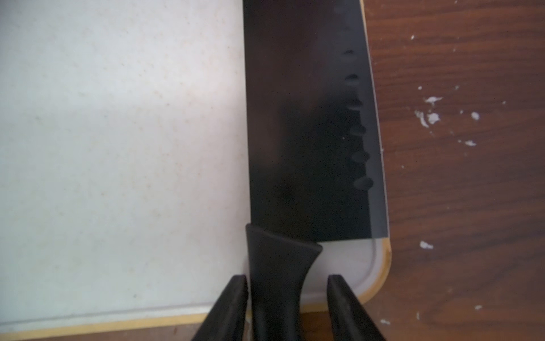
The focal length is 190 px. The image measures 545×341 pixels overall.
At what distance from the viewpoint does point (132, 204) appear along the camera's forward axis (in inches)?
4.17

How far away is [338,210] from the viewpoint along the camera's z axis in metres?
0.099

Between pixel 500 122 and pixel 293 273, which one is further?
pixel 500 122

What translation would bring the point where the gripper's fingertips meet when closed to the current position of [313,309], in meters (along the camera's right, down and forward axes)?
(0.018, 0.017, 0.004)

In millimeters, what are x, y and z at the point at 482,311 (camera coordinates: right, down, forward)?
(111, 71, 103)

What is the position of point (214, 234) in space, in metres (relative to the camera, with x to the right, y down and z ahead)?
(-0.034, 0.032, 0.105)

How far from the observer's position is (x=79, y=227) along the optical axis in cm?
10.5

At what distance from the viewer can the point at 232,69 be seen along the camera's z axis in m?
0.111

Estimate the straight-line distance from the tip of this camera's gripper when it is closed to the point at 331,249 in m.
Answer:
0.032

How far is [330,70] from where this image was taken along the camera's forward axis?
0.106 meters

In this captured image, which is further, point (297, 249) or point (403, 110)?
point (403, 110)

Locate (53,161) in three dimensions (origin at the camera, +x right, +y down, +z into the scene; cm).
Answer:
(-12.7, -0.5, 10.8)

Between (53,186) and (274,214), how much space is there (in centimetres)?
12.5

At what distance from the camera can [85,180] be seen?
107 mm

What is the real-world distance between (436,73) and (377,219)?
3.51 inches

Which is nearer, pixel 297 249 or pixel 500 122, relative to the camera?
pixel 297 249

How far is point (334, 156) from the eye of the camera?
0.332 feet

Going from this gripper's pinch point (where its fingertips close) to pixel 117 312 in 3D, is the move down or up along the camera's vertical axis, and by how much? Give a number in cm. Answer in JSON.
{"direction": "down", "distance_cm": 1.9}

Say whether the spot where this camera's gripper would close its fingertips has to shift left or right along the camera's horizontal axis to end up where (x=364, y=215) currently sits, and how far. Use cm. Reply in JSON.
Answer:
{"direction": "right", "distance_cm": 4.5}

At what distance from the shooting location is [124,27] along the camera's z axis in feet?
0.372

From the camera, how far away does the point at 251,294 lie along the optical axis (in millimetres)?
91

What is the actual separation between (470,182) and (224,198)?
13.9 cm

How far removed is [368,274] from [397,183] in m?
0.049

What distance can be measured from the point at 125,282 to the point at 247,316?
0.068 m
